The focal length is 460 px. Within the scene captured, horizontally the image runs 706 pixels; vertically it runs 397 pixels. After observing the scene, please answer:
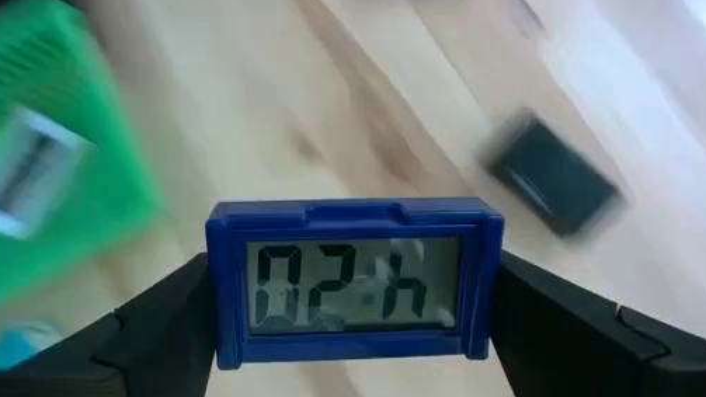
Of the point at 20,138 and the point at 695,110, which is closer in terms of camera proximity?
the point at 20,138

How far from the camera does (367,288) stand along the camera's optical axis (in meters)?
0.097

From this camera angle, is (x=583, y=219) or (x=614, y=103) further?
(x=614, y=103)

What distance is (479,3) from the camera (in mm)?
263

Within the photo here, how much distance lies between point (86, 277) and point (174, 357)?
19.6 centimetres

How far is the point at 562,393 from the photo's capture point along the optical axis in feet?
0.256

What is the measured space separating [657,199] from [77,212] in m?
0.304

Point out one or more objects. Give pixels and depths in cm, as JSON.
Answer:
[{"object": "small blue digital clock", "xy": [353, 282], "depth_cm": 9.6}]

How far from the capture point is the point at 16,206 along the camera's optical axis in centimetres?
22.1

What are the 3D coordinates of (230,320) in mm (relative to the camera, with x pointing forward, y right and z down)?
(93, -25, 25)

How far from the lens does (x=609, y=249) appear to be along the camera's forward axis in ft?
0.791

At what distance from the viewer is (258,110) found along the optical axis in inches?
9.84

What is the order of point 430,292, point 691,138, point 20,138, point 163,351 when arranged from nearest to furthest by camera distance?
point 163,351 → point 430,292 → point 20,138 → point 691,138

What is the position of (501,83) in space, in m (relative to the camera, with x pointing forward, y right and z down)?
(0.255, 0.080, -0.063)

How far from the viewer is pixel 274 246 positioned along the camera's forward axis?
9.2cm

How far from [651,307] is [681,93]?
0.115 m

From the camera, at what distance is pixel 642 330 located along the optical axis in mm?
70

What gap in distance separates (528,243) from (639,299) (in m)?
0.060
